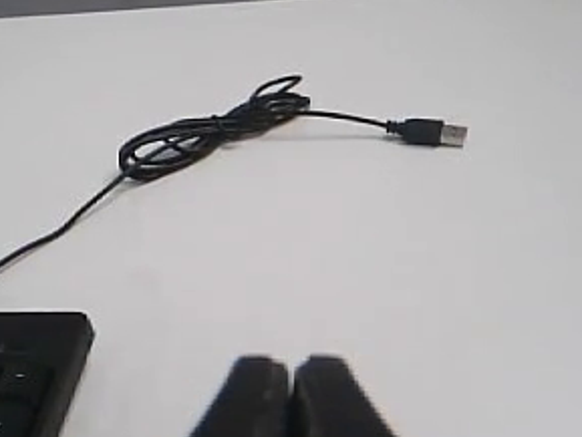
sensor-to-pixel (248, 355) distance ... 0.391 m
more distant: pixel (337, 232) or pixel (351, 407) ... pixel (337, 232)
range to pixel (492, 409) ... 0.360 m
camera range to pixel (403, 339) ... 0.392 m
